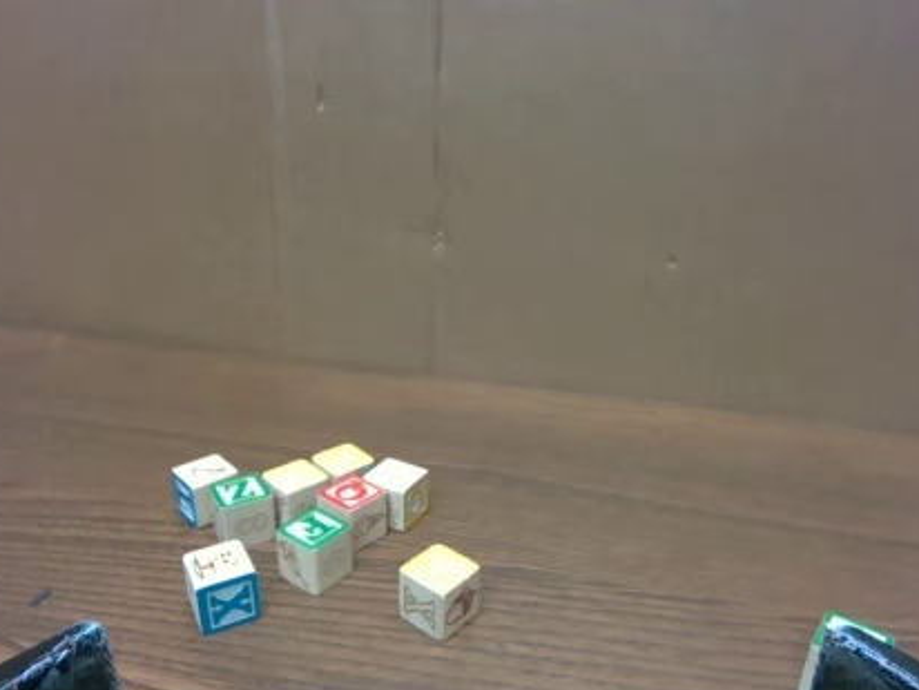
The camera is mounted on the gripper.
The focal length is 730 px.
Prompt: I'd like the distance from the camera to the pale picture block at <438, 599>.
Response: 34.5 cm, roughly.

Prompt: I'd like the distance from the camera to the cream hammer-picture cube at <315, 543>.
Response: 37.6 cm, roughly.

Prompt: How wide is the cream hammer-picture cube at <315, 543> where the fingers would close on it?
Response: Somewhere near 3.8 cm.

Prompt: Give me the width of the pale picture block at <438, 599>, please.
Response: It's about 4.0 cm across.

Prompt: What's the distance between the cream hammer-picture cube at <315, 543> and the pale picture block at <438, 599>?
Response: roughly 7.4 cm

